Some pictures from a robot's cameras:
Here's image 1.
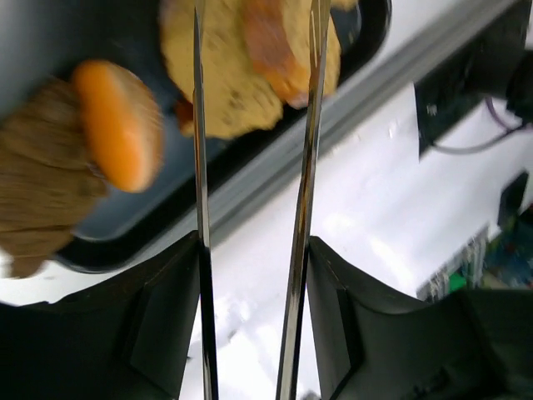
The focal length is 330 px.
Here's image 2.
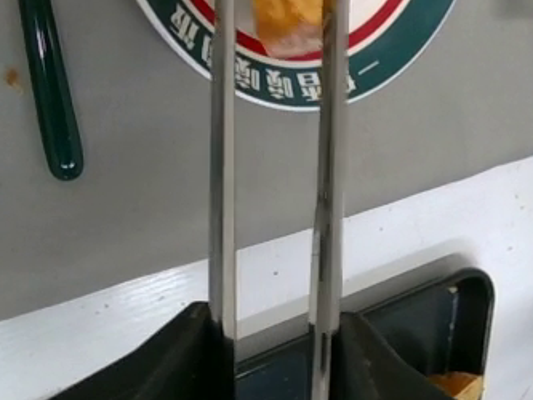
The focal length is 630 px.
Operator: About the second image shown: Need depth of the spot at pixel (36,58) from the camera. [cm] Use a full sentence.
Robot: The camera sees the spot at pixel (36,58) at a depth of 24.0cm.
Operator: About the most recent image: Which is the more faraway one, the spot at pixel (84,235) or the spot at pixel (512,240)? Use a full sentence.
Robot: Between the spot at pixel (84,235) and the spot at pixel (512,240), the one lying at greater depth is the spot at pixel (512,240).
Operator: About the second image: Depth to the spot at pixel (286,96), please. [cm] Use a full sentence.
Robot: In camera coordinates, the spot at pixel (286,96) has a depth of 28.7cm.
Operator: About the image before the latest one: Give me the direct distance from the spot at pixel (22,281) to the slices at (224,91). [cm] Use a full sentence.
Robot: The segment joining the spot at pixel (22,281) and the slices at (224,91) has a length of 21.8cm.
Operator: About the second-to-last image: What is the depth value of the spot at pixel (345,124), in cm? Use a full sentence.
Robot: Relative to the camera, the spot at pixel (345,124) sits at a depth of 35.5cm.
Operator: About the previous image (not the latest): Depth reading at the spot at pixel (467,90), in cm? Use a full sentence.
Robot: The camera is separated from the spot at pixel (467,90) by 41.1cm.
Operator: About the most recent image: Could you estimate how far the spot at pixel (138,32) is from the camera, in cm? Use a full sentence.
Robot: In camera coordinates, the spot at pixel (138,32) has a depth of 26.2cm.
